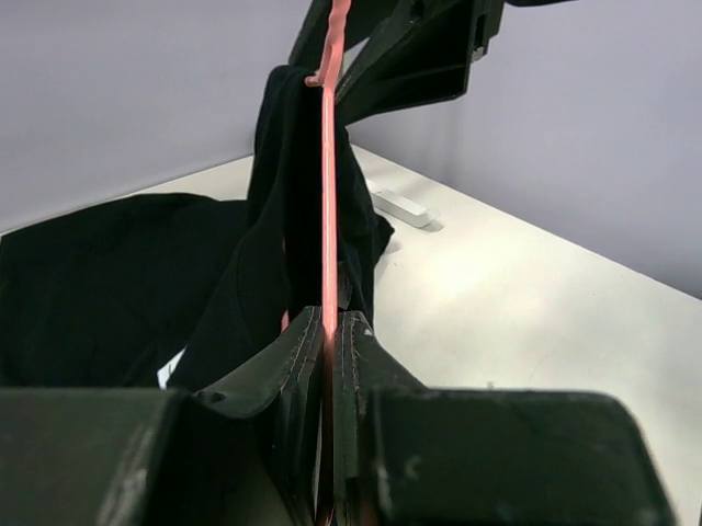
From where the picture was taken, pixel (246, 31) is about 66.0cm away.
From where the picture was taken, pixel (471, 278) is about 53.4cm away.
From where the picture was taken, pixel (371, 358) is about 9.5cm away.
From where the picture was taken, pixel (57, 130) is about 52.4cm away.
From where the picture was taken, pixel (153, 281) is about 45.5cm away.
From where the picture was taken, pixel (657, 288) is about 55.9cm away.
